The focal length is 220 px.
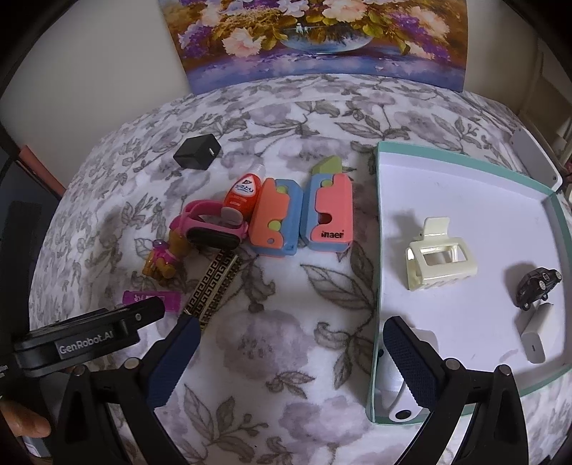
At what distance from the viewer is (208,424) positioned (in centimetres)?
13.6

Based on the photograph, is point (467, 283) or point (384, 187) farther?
point (384, 187)

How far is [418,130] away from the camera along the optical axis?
0.220m

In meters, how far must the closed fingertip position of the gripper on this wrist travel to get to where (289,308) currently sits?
0.039

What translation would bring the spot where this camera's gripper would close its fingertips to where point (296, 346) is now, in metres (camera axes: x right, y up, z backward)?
(0.004, -0.034, -0.026)

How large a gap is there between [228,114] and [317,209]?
0.259 m

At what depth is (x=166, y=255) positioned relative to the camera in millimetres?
180

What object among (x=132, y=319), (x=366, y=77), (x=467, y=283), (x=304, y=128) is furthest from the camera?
(x=366, y=77)

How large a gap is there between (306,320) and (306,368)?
1.46 inches

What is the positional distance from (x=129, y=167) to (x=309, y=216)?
37.1 cm

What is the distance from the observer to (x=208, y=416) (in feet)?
0.457

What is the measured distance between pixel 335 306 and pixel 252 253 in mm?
84

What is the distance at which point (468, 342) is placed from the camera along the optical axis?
123 mm

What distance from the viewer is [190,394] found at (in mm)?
149

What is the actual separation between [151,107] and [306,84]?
0.458 meters

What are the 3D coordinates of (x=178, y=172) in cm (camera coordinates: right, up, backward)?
(-15.5, 11.1, -26.3)

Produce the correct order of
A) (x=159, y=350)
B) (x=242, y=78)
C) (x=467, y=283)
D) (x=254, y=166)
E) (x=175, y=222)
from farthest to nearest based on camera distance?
(x=242, y=78)
(x=254, y=166)
(x=175, y=222)
(x=467, y=283)
(x=159, y=350)

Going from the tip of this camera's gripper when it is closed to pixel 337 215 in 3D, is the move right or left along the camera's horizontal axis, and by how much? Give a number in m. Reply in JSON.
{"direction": "right", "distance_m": 0.036}

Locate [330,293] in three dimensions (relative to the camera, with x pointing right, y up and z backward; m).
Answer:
(0.032, -0.032, -0.166)

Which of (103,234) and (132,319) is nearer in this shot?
(132,319)

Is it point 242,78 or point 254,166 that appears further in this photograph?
point 242,78

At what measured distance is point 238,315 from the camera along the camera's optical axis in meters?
0.172

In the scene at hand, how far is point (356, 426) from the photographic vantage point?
120 millimetres

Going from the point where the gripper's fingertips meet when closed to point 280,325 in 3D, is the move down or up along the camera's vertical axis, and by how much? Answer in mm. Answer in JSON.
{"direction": "down", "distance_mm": 20}

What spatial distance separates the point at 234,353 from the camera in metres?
0.160

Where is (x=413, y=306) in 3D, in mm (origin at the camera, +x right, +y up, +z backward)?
(95, -42, -147)

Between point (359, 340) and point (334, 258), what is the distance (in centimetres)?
6.8
